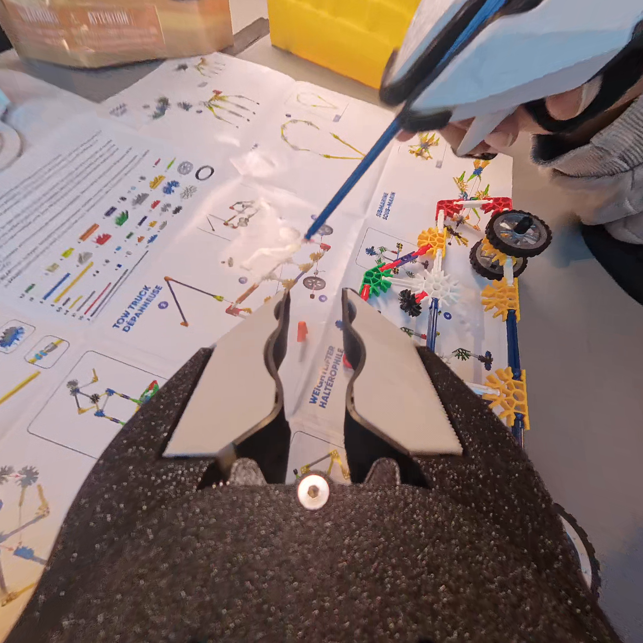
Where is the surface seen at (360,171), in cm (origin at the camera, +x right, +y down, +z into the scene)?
(1.5, -5.9, 10.6)

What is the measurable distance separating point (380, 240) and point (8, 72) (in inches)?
16.00

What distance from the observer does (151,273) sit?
0.203m

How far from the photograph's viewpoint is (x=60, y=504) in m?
0.140

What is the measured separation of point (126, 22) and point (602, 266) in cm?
54.8

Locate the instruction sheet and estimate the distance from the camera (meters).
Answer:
(146, 222), 0.221 meters

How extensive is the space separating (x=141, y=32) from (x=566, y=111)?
0.413 meters

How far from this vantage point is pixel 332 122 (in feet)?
1.026

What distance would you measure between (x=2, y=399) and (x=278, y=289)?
0.175 metres

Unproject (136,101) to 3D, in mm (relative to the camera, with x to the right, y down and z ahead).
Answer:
(-192, -229, 280)

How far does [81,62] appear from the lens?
28.6cm

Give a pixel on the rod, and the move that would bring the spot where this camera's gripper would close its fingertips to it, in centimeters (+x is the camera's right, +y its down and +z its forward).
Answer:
(349, 185), offset (1.1, -4.2, -4.1)

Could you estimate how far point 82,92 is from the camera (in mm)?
275

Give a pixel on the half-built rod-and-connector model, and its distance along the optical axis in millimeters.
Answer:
(448, 285), 214 millimeters

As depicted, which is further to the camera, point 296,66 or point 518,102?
point 296,66

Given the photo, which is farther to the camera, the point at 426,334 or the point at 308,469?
the point at 426,334

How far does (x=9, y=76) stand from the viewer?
0.267 meters

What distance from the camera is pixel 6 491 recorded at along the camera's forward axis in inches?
5.46

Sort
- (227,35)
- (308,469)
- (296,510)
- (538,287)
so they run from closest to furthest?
(296,510) < (308,469) < (538,287) < (227,35)

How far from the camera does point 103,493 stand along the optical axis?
5.5 centimetres
